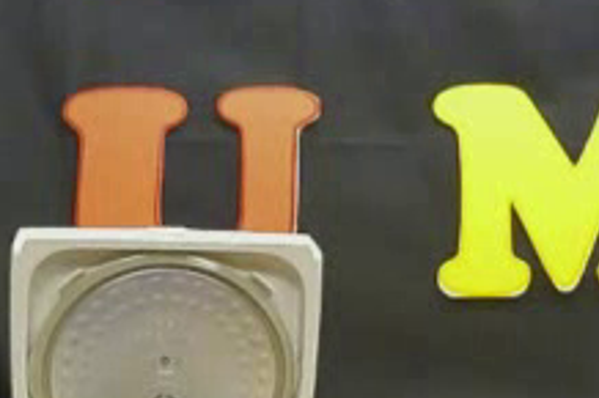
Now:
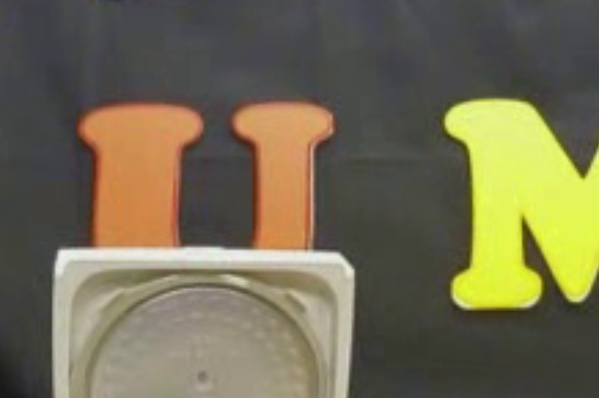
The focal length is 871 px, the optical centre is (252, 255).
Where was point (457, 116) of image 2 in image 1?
[446, 101]
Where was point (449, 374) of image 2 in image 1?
[434, 363]
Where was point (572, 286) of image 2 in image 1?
[562, 276]
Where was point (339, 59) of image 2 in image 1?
[326, 42]
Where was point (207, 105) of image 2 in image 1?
[192, 88]
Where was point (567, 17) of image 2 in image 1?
[561, 2]
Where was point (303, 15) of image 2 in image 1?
out of view
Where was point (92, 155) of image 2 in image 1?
[75, 137]
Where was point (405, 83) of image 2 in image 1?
[393, 67]
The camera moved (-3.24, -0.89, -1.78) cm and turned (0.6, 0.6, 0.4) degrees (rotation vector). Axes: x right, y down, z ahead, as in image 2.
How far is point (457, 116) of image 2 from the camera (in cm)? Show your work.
In image 1: (446, 101)
Lens distortion: too large to triangulate
Depth by eye ~ 109.9 cm
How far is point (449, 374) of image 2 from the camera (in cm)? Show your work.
In image 1: (434, 363)
Lens distortion: too large to triangulate
Depth by eye ~ 105.2 cm
